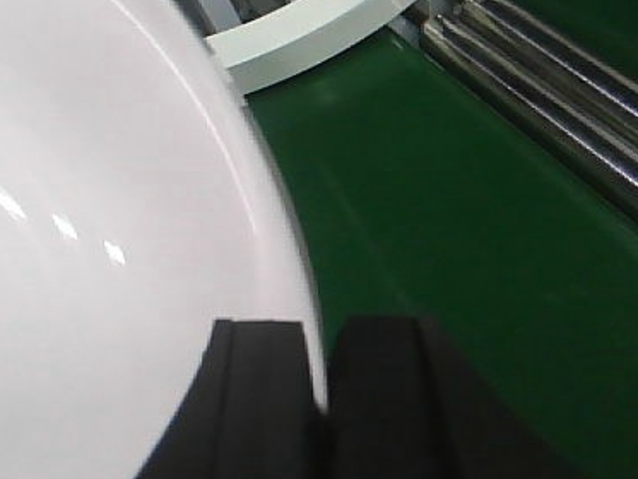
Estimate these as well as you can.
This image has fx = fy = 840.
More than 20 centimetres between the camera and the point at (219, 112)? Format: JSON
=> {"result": false}
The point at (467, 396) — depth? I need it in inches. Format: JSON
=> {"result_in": 3.9}
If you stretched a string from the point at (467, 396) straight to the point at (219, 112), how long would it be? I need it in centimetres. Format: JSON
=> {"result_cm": 7.3}
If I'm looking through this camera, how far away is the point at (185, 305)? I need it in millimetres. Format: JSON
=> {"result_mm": 153}
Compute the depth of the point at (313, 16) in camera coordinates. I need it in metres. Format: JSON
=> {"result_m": 0.590}
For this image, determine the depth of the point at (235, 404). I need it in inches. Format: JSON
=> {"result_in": 3.8}
